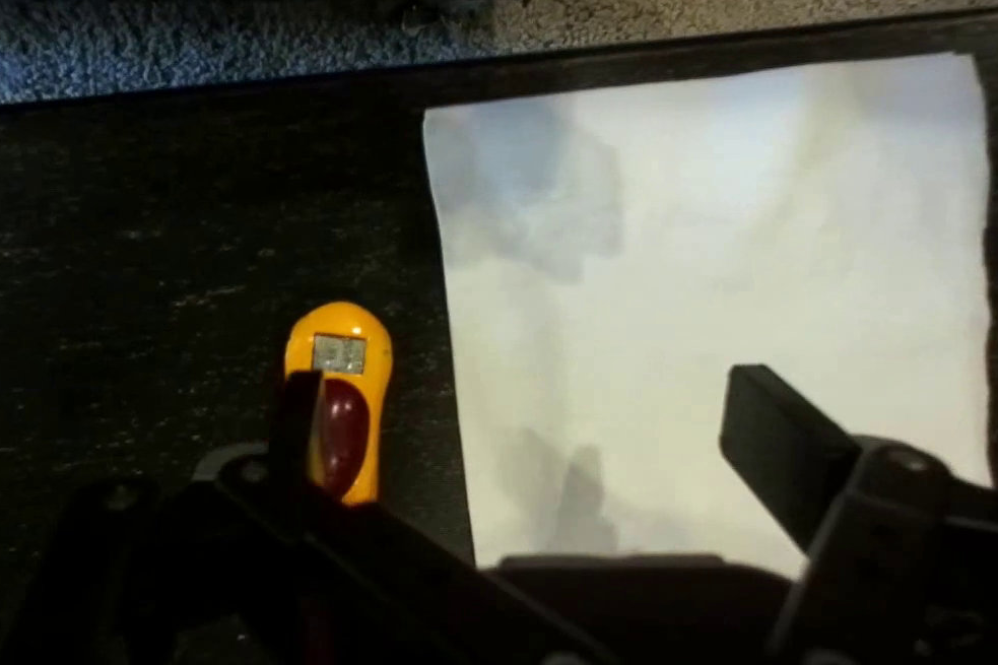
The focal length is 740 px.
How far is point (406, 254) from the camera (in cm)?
21.9
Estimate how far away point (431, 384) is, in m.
0.224
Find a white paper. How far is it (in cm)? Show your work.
Position in the image: (710, 224)
Endpoints: (454, 359), (985, 299)
Apparent size = √((985 - 454)² + (359 - 299)²) = 534 px
Actual size ≈ 16.4 cm
Distance from the camera = focal length × actual size / apparent size = 740 × 16.4 / 534 = 22.7 cm
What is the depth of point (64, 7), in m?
0.600
